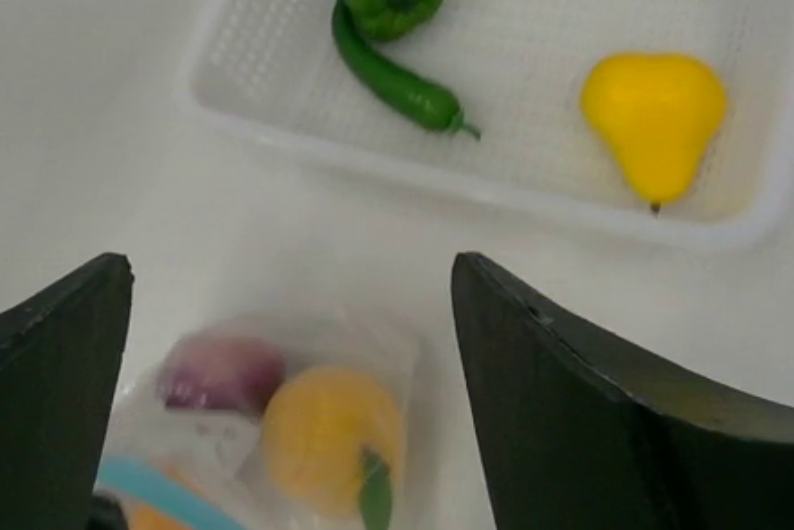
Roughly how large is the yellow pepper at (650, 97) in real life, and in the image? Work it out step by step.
Real size ≈ 7.8 cm
Endpoints: (622, 53), (697, 167)
Size in pixels = sqrt((697 - 622)^2 + (167 - 53)^2) = 136 px
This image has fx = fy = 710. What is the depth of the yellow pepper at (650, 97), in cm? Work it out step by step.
Distance = focal length * real size / size in pixels = 710 * 7.8 / 136 = 40.7 cm
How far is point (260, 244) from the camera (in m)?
0.503
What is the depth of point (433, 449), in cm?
41.3
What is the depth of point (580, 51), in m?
0.489
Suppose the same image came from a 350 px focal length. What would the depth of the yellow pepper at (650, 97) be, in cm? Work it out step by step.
Distance = focal length * real size / size in pixels = 350 * 7.8 / 136 = 20.1 cm
